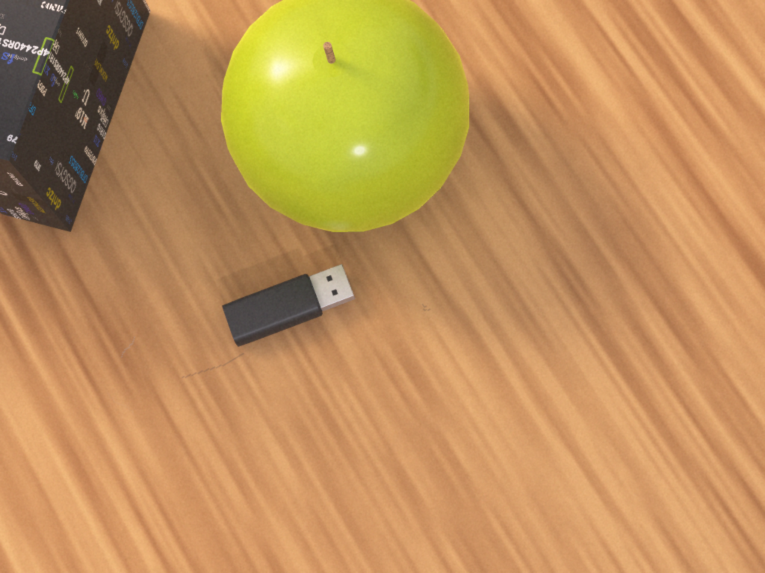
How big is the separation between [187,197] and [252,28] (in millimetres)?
77

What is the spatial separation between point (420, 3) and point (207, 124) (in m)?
0.087

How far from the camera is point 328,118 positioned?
48.7 centimetres

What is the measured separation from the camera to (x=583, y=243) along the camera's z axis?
0.543 metres

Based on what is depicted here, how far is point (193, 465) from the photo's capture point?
0.533 m

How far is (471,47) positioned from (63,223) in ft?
0.506

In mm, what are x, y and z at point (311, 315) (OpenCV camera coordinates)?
(-24, 10, 538)

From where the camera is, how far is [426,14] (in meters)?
0.514

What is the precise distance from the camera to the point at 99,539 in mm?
529

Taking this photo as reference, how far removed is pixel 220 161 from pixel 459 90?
0.329 ft

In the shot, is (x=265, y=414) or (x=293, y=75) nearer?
(x=293, y=75)

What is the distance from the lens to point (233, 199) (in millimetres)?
559

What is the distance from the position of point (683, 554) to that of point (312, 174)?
168 millimetres

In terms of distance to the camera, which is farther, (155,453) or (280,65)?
(155,453)

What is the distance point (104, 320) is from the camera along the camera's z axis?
1.807ft

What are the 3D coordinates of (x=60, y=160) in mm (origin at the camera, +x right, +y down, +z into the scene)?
(-107, -42, 535)

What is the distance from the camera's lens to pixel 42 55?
50.4cm

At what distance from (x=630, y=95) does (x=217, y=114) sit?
144 mm

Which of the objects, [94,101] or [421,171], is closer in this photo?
[421,171]

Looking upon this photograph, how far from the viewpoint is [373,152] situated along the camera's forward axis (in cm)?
49.0

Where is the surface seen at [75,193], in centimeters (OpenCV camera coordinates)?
(-10.6, -3.2, 55.5)
